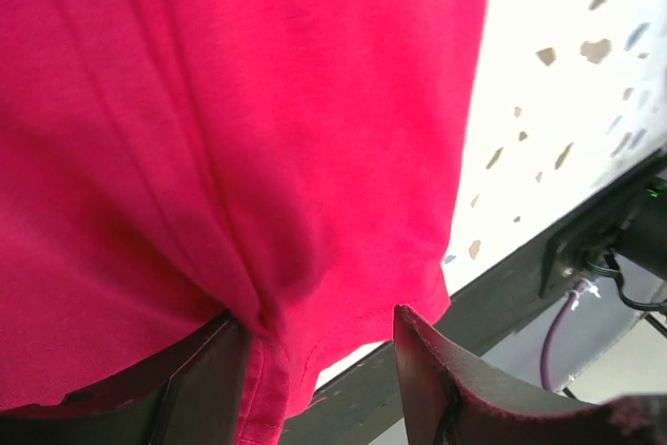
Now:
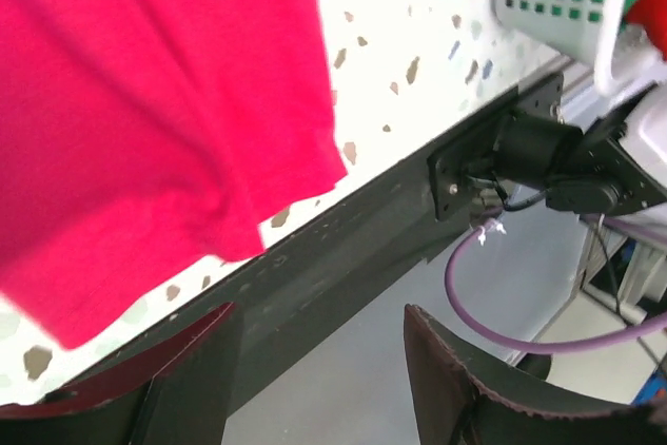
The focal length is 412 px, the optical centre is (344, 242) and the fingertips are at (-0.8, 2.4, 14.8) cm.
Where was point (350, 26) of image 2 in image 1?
[515, 122]
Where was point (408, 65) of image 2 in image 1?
[560, 152]
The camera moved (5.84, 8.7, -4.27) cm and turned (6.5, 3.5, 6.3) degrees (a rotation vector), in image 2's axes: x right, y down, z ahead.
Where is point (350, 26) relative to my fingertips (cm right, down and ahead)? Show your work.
Match in image 1: (515, 122)
Lens distortion: small
With the camera's turn undone = (515, 122) rotated by (-6.5, -3.5, -6.3) degrees = (471, 158)
Parallax in y = 158 − 26 = 132 px
Pixels from centre = 158 − 242 = -84 px
Depth = (focal length × move down − pixels from centre × move ahead) / parallax = (412 × 8.7 − (-84) × (-4.27)) / 132 = (3584.4 − 358.68) / 132 = 3225.72 / 132 = 24.4 cm
Right of the camera = (x − centre x) × depth / focal length = (350 − 344) × 24.4 / 412 = 0.4 cm
Down from the camera = (y − centre y) × depth / focal length = (26 − 242) × 24.4 / 412 = -12.8 cm
Offset = (right, down, depth) − fingertips = (0.4, -12.8, 24.4) − (-0.8, 2.4, 14.8) = (1.2, -15.2, 9.6) cm
Between the fingers? no
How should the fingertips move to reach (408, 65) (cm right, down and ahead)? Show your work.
Match in image 1: (560, 152)
Lens distortion: small
With the camera's turn undone = (560, 152) rotated by (-6.5, -3.5, -6.3) degrees = (517, 181)
Parallax in y = 181 − 65 = 116 px
Pixels from centre = 181 − 242 = -61 px
Depth = (focal length × move down − pixels from centre × move ahead) / parallax = (412 × 8.7 − (-61) × (-4.27)) / 116 = (3584.4 − 260.47) / 116 = 3323.93 / 116 = 28.7 cm
Right of the camera = (x − centre x) × depth / focal length = (408 − 344) × 28.7 / 412 = 4.5 cm
Down from the camera = (y − centre y) × depth / focal length = (65 − 242) × 28.7 / 412 = -12.3 cm
Offset = (right, down, depth) − fingertips = (4.5, -12.3, 28.7) − (-0.8, 2.4, 14.8) = (5.3, -14.7, 13.9) cm
Between the fingers? no
